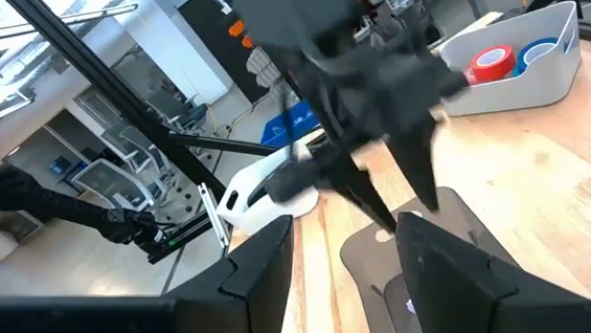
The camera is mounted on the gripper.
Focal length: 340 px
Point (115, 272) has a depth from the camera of 135.9 inches.
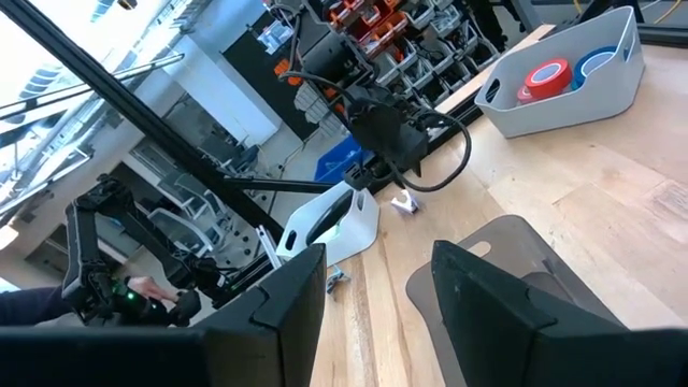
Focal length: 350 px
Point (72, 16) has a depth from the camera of 138.8 inches.
